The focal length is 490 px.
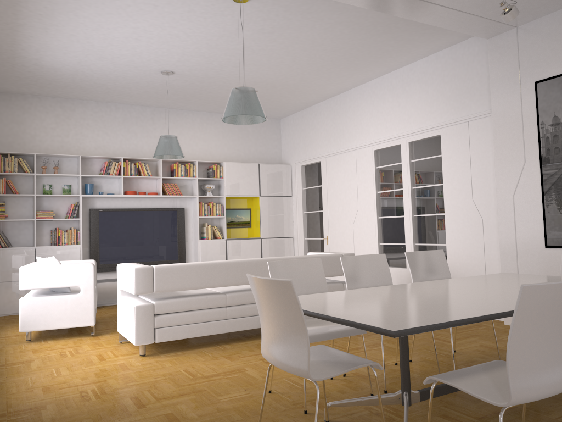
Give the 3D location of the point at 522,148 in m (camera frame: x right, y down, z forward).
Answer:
(2.66, -0.57, 5.36)

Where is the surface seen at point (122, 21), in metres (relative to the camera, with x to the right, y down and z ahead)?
(-1.74, -1.97, 5.35)

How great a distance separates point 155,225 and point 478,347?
19.4 feet

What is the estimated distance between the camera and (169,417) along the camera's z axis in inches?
121

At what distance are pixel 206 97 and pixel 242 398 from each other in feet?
20.0

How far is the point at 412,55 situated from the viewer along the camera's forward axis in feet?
22.0

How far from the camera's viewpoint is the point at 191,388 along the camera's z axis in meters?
3.62

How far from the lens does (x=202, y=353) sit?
4.66 metres

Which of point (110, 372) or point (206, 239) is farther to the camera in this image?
point (206, 239)

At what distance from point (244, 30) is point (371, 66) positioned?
225cm

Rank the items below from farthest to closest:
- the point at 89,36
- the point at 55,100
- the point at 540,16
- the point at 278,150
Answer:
the point at 278,150, the point at 55,100, the point at 89,36, the point at 540,16

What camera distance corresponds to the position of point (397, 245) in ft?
24.1

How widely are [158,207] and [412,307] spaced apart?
6.94m

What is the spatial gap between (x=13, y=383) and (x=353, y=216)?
18.4 feet

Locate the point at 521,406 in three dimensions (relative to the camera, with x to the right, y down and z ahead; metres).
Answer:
(1.51, 1.29, 3.07)

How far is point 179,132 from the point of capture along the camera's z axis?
9.24 metres

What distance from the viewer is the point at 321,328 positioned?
131 inches

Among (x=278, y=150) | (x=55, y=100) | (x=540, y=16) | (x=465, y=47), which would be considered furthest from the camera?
(x=278, y=150)

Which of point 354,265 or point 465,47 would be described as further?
point 465,47

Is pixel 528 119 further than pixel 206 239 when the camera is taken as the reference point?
No

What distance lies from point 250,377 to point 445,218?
149 inches

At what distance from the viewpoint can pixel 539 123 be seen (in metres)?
5.19

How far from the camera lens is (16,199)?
25.4 ft
